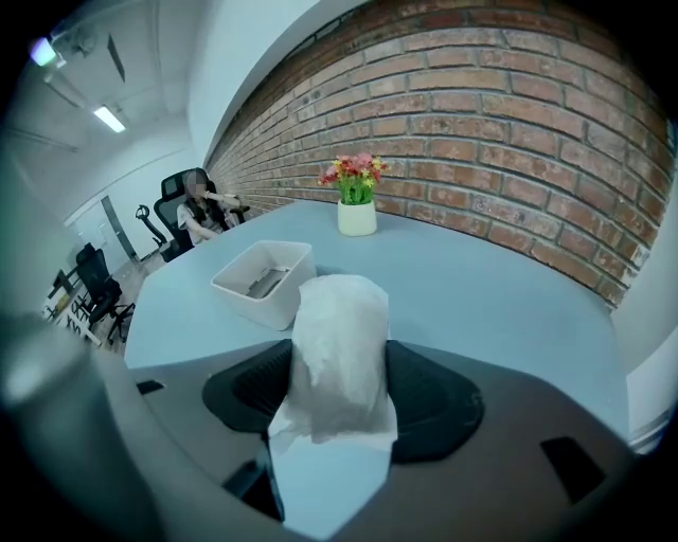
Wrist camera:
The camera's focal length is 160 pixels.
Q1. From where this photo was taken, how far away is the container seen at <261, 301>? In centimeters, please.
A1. 16.6 centimeters

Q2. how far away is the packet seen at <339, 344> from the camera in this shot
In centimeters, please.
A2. 8.0 centimeters

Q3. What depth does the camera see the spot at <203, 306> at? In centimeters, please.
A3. 25.2 centimeters

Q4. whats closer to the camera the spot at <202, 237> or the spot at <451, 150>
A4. The spot at <451, 150>

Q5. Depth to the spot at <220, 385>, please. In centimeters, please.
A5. 3.8 centimeters

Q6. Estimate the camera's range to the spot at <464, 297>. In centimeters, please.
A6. 21.2 centimeters

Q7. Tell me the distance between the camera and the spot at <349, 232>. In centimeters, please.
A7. 39.2 centimeters

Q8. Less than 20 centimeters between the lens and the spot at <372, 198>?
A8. Nope

